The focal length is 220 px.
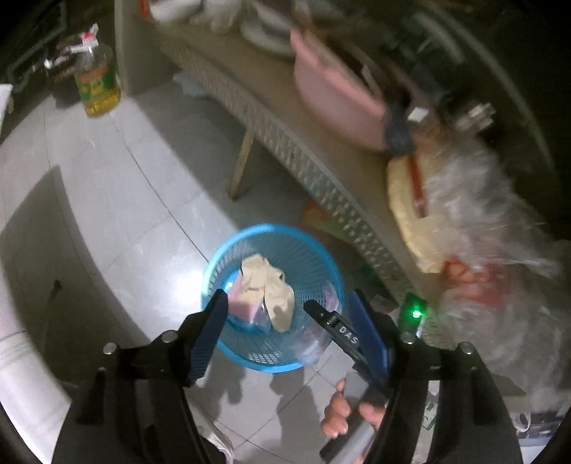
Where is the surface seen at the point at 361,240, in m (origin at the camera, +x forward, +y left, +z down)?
(0.293, -0.106, 0.000)

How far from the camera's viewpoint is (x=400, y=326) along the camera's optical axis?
174mm

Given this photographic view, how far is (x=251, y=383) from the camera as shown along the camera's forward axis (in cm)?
46.6

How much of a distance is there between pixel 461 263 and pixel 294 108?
321 mm

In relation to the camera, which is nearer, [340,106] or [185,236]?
[340,106]

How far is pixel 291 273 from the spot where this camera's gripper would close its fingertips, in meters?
0.357

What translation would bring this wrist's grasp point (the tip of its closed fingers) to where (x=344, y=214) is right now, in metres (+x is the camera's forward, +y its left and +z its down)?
(0.155, -0.080, -0.069)

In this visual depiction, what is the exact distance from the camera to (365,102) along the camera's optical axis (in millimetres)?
186

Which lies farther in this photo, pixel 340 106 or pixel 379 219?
pixel 379 219

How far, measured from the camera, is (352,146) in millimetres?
285

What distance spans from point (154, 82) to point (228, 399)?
107.7 centimetres

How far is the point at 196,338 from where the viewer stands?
2.86 inches

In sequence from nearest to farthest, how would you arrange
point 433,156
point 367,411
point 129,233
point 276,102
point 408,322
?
1. point 367,411
2. point 408,322
3. point 433,156
4. point 276,102
5. point 129,233

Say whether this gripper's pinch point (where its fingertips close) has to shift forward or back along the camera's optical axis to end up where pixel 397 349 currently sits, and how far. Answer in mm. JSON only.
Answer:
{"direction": "back", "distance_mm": 62}

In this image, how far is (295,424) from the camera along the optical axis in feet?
1.524

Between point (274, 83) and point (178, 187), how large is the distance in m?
0.392

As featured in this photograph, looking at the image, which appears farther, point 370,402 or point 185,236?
point 185,236

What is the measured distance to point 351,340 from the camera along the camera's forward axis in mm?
181

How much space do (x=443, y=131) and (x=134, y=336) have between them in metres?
0.711

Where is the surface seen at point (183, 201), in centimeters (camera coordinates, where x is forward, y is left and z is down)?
(53.3, 27.0, -10.3)

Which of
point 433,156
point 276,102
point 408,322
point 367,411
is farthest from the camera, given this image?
point 276,102

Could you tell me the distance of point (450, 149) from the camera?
0.636ft

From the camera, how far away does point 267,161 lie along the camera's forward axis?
647 mm

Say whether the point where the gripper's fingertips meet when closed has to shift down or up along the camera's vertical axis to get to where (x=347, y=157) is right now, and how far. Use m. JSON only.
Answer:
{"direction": "up", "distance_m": 0.146}

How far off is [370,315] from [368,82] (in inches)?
10.77

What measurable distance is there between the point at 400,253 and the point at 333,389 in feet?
1.650

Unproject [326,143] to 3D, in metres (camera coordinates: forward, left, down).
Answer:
(0.271, -0.055, -0.130)
